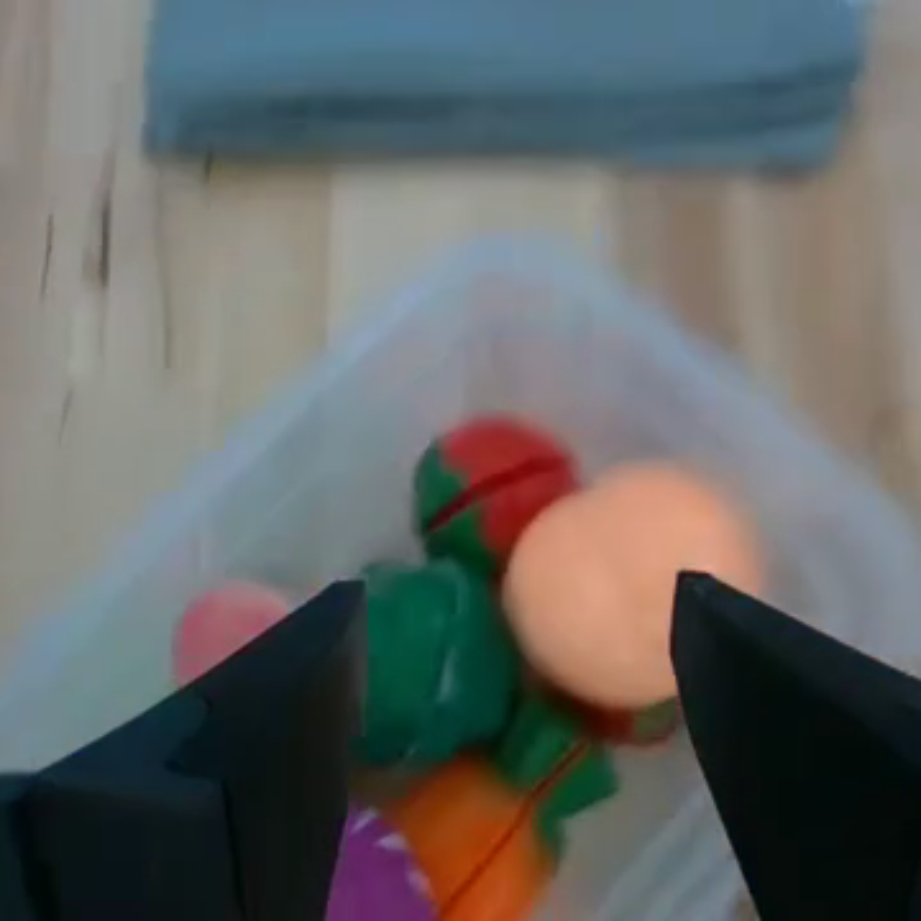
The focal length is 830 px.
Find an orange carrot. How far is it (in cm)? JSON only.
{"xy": [461, 845], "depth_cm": 17.7}
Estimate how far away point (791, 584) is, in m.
0.231
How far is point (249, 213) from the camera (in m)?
0.289
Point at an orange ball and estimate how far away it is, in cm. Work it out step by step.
Position in the image: (607, 587)
Edge pixels: (545, 677), (709, 484)
Size in the image = √((709 - 545)² + (677 - 484)²) = 253 px
Actual size ≈ 5.3 cm
Distance from the camera = focal length × actual size / size in the image = 830 × 5.3 / 253 = 17.4 cm
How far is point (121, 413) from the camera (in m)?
0.271
